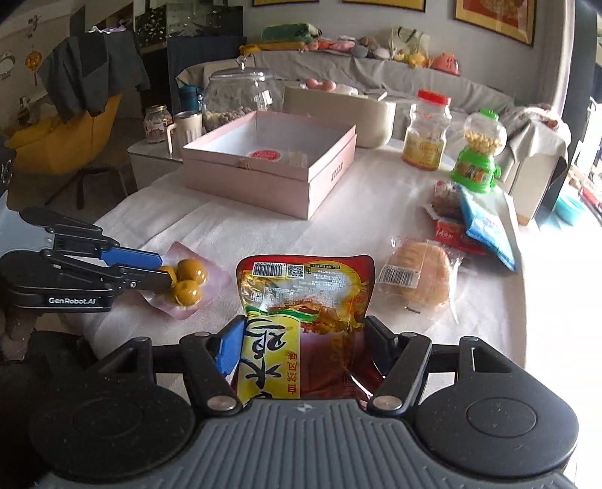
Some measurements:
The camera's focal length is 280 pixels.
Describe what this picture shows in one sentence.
A gripper holds a shiny packet with red and yellow printing in front of a covered table with an open box, jars and packaged snacks, while another gripper reaches in from the left.
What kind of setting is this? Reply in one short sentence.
It looks like a living room in a home.
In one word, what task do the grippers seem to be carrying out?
Packing
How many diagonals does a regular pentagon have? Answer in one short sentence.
A regular pentagon has five diagonals.
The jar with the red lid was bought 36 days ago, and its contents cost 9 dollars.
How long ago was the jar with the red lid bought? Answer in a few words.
36 days ago
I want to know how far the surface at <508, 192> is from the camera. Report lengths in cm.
131.4
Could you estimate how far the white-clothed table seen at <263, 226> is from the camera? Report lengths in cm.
32.4
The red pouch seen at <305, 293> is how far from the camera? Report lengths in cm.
14.0
